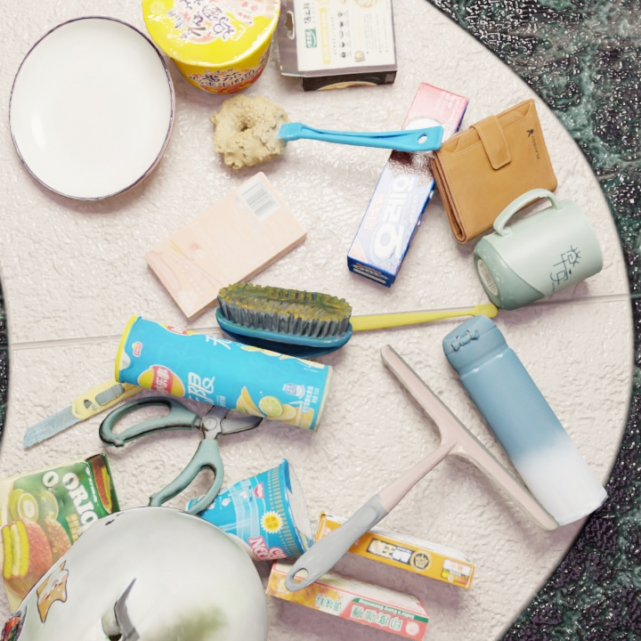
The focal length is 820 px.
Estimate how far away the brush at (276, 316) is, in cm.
84.3
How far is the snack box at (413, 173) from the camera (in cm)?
86.0
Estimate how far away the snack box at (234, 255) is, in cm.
87.4
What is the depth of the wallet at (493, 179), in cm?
83.9
